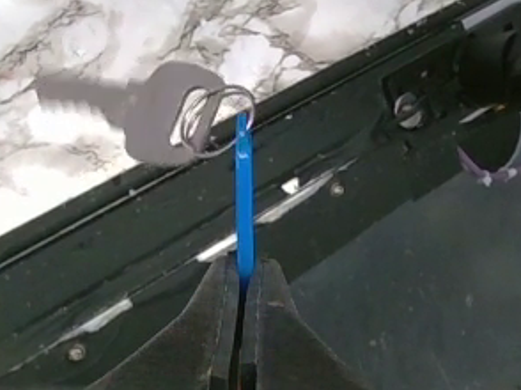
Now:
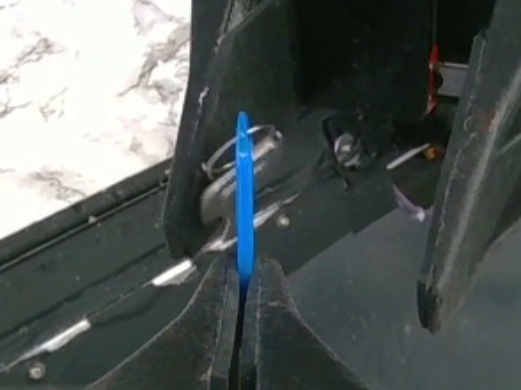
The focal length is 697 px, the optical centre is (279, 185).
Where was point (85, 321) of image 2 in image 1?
[127, 300]
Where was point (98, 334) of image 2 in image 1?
[140, 313]
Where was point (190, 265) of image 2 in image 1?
[236, 239]
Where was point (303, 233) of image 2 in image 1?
[359, 201]
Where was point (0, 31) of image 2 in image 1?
out of view
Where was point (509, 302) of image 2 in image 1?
out of view
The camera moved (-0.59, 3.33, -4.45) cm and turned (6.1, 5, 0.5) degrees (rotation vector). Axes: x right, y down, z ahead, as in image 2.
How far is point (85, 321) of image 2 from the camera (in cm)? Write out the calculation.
Match in image 1: (127, 300)
Lens distortion: small
With the camera's turn undone = (127, 300) rotated by (-6.1, -5, -0.5) degrees = (59, 383)
Disparity in y = 383 - 321 = 62 px
Pixels from centre = 383 - 185 = 198 px
Depth = (focal length * move down - pixels from centre * move ahead) / disparity = (697 * 3.33 - 198 * (-4.45)) / 62 = (2321.01 - (-881.1)) / 62 = 3202.11 / 62 = 51.6 cm
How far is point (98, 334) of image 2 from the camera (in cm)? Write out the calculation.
Match in image 1: (140, 313)
Lens distortion: small
With the camera's turn undone = (140, 313) rotated by (-6.1, -5, -0.5) degrees = (72, 397)
Disparity in y = 397 - 334 = 63 px
Pixels from centre = 397 - 185 = 212 px
Depth = (focal length * move down - pixels from centre * move ahead) / disparity = (697 * 3.33 - 212 * (-4.45)) / 63 = (2321.01 - (-943.4)) / 63 = 3264.41 / 63 = 51.8 cm
